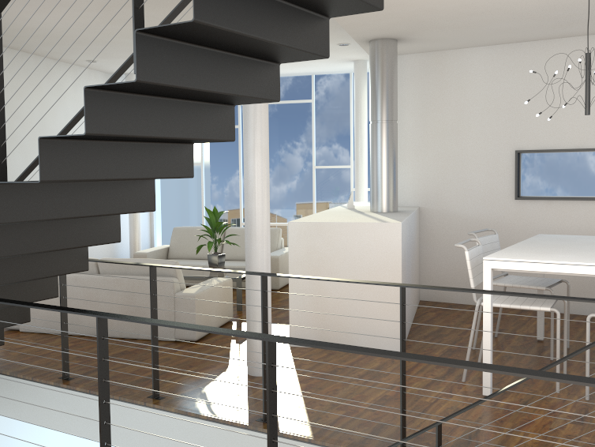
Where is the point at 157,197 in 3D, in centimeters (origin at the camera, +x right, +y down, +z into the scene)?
(-196, -36, 970)

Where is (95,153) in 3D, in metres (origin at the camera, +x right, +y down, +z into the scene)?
(-0.82, -0.28, 2.78)

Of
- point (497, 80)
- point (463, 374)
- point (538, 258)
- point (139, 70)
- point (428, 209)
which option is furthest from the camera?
point (428, 209)

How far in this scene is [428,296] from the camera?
20.8ft

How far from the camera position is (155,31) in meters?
2.30

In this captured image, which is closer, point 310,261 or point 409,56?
point 310,261

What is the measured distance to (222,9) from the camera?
2273 millimetres

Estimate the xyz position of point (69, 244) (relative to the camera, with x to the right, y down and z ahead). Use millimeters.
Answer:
(-1093, 101, 3315)

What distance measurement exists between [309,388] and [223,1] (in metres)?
2.27

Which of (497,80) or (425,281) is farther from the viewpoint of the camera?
(425,281)

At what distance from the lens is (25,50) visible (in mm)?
6747

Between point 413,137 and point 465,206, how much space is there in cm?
77

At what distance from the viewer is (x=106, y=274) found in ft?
16.6

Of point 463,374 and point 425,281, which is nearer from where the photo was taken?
point 463,374

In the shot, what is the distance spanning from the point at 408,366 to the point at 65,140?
2540 mm

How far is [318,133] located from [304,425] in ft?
20.3

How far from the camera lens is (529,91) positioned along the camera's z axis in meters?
5.78

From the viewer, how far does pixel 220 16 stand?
7.44ft

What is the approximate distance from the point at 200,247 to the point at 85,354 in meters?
1.99

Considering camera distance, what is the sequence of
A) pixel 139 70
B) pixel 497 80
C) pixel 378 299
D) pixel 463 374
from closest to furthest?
1. pixel 139 70
2. pixel 463 374
3. pixel 378 299
4. pixel 497 80

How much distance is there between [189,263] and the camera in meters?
7.21

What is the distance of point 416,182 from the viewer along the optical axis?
6.31 metres

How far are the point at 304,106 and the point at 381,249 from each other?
16.0 ft
